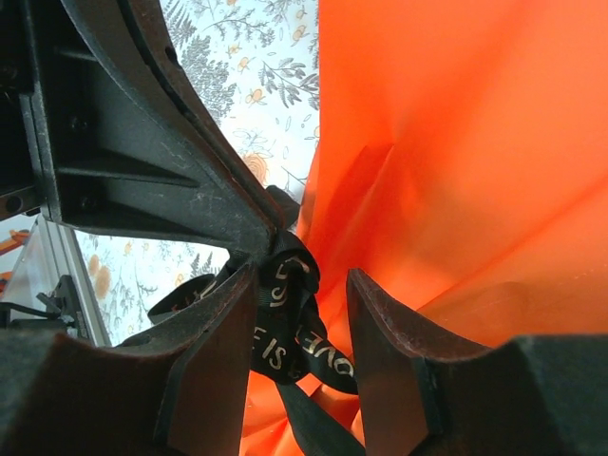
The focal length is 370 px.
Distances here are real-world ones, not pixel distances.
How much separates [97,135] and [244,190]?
0.192 feet

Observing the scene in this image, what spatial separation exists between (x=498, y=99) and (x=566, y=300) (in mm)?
90

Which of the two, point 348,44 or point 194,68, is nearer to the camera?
point 348,44

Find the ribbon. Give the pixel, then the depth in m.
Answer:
(286, 318), 0.162 m

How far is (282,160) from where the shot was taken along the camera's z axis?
0.298 meters

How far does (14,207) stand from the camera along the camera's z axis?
13.1cm

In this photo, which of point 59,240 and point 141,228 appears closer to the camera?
point 141,228

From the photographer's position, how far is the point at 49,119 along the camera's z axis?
0.403ft

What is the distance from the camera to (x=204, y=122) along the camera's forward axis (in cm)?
13.9

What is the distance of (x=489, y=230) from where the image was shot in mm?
161

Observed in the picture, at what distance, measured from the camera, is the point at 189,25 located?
441 millimetres

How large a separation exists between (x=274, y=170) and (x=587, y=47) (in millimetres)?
208

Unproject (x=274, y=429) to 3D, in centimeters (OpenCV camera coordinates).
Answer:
(-1.7, 11.1, 20.3)

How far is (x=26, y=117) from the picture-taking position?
0.123 m

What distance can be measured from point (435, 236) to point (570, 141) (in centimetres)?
6.5

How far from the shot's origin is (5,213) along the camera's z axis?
5.02 inches

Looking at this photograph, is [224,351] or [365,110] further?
[365,110]

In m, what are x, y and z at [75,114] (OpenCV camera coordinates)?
(-0.081, -0.040, 0.131)
